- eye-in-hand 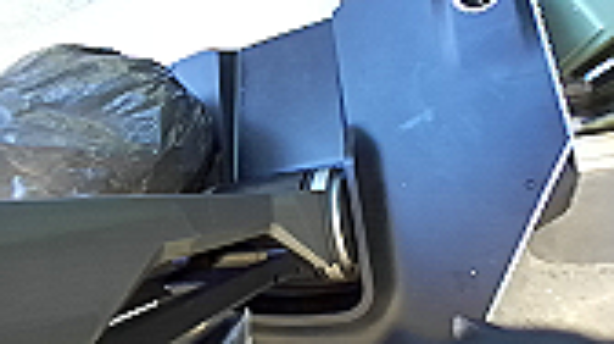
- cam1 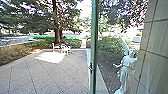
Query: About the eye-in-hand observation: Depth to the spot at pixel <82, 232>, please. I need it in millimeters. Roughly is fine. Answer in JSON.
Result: {"estimate_mm": 121}
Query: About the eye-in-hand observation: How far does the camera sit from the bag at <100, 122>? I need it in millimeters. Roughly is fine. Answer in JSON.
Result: {"estimate_mm": 341}
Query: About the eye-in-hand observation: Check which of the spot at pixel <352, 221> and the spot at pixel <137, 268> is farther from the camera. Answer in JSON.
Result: {"estimate": "spot at pixel <352, 221>"}
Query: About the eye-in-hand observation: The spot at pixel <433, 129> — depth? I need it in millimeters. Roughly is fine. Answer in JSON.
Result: {"estimate_mm": 395}
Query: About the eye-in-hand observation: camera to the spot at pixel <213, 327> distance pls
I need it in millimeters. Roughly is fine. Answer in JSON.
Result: {"estimate_mm": 108}
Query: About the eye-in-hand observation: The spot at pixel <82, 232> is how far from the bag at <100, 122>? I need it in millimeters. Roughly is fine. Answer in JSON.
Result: {"estimate_mm": 266}
